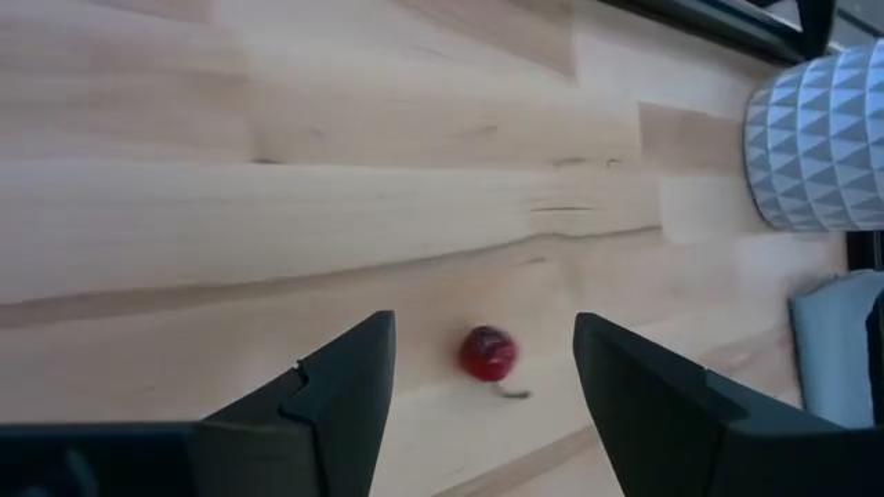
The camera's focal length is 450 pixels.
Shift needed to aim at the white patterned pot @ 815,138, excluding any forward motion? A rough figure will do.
Adjust 24 cm to the right and 3 cm up.

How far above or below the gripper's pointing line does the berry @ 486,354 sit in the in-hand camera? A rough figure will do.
Looks like 4 cm down.

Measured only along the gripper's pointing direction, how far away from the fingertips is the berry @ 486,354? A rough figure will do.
6 cm ahead.

